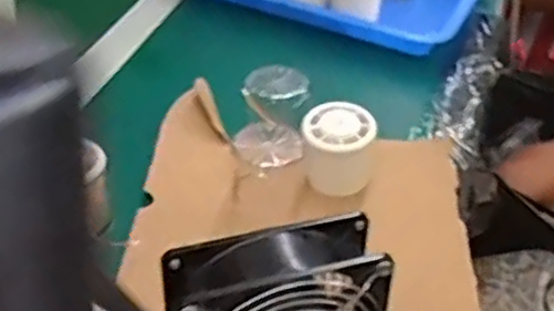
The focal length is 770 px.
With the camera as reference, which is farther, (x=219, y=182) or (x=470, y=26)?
(x=470, y=26)

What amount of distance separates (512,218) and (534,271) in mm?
87

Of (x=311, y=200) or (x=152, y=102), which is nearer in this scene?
(x=311, y=200)

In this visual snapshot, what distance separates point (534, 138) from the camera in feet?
2.720

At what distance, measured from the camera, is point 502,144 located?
834 mm

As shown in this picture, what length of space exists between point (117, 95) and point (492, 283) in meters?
0.416

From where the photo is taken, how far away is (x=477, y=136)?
27.80 inches

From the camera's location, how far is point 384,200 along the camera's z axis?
623mm

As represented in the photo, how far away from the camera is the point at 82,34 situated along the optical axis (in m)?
1.602

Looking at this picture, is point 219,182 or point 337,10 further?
point 337,10

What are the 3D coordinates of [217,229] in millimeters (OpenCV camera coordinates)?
(-45, 56, 585)

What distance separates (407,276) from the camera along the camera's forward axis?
0.599 meters

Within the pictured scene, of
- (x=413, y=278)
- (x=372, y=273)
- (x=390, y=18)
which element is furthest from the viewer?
(x=390, y=18)

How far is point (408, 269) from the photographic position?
60.3 centimetres

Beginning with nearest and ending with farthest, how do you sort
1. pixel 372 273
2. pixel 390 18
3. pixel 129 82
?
pixel 372 273
pixel 129 82
pixel 390 18

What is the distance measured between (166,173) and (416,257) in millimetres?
210

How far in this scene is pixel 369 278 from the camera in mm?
408

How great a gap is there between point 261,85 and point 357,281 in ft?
0.895

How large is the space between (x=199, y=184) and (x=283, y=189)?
67 millimetres

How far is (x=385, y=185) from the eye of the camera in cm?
62.4

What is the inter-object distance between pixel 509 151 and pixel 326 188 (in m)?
0.291

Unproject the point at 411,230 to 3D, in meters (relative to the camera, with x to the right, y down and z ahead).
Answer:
(0.108, 0.060, 0.610)

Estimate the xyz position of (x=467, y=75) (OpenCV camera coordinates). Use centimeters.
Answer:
(19.9, -8.3, 79.1)
